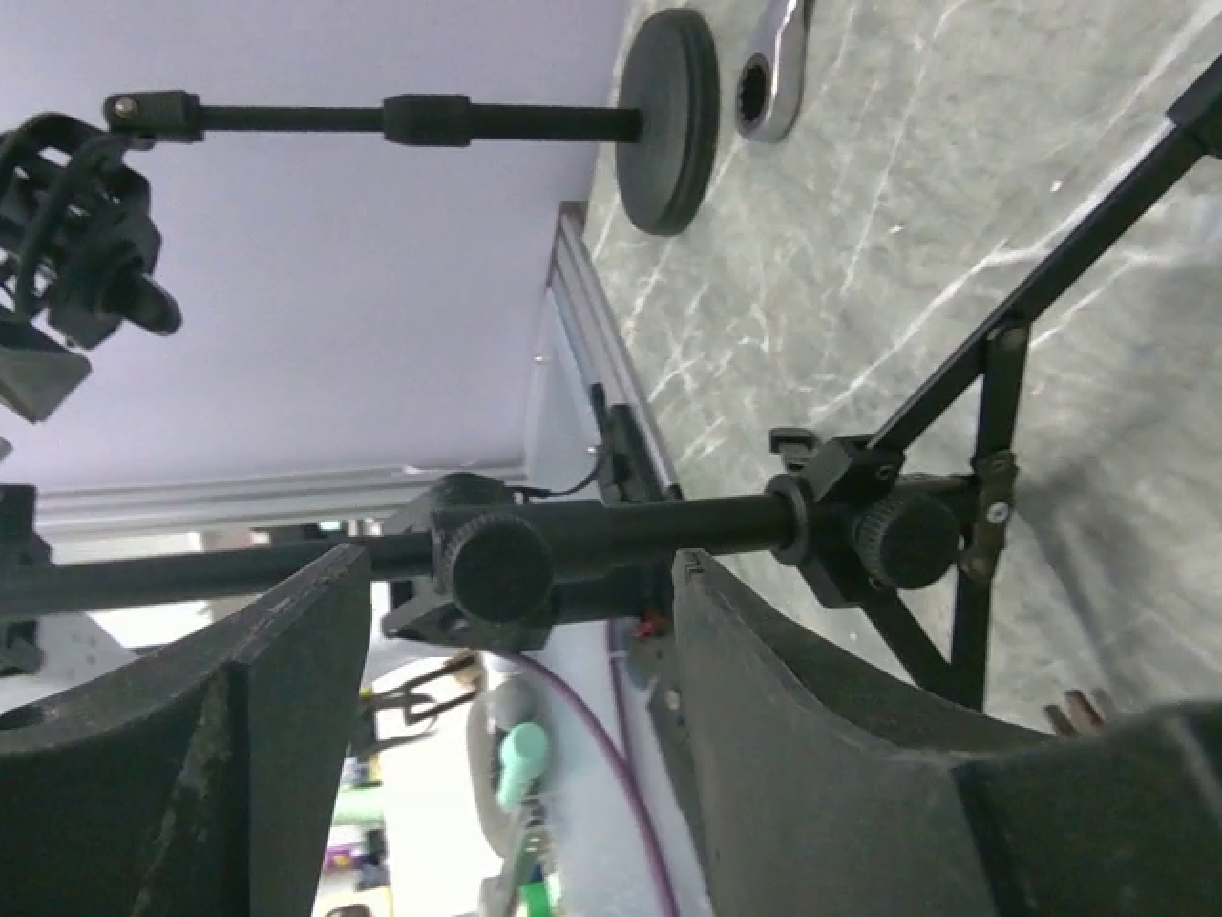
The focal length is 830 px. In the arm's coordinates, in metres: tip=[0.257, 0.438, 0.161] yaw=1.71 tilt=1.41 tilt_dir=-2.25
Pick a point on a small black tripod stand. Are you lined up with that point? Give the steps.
Small black tripod stand: pixel (663, 119)
Going straight down, the gripper lands at: (1172, 530)
Offset right in the picture: about -0.244 m
Offset up in the picture: about 0.166 m
Picture right, in the arm's axes = (cos(yaw), sin(yaw)) = (cos(1.71), sin(1.71)) = (-0.139, 0.990)
Picture up, in the arm's axes = (-sin(yaw), cos(yaw)) = (-0.990, -0.139)
Move = offset right * picture right + offset up * picture up = -0.244 * (-0.139, 0.990) + 0.166 * (-0.990, -0.139) = (-0.130, -0.265) m
Target = tip + move = (0.257, 0.438) + (-0.130, -0.265) = (0.127, 0.173) m
Distance to move = sqrt((-0.130)^2 + (-0.265)^2) = 0.295 m
Lined up (within 0.02 m)? 0.295 >= 0.02, so no
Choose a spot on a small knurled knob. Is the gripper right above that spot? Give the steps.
Small knurled knob: pixel (904, 533)
Going straight down, the gripper lands at: (1172, 530)
Offset right in the picture: about -0.017 m
Offset up in the picture: about -0.002 m
Picture right, in the arm's axes = (cos(yaw), sin(yaw)) = (cos(1.71), sin(1.71)) = (-0.139, 0.990)
Picture up, in the arm's axes = (-sin(yaw), cos(yaw)) = (-0.990, -0.139)
Move = offset right * picture right + offset up * picture up = -0.017 * (-0.139, 0.990) + (-0.002) * (-0.990, -0.139) = (0.004, -0.017) m
Target = tip + move = (0.257, 0.438) + (0.004, -0.017) = (0.261, 0.421) m
Distance to move = sqrt(0.004^2 + (-0.017)^2) = 0.017 m
Lined up (within 0.02 m)? 0.017 < 0.02, so yes
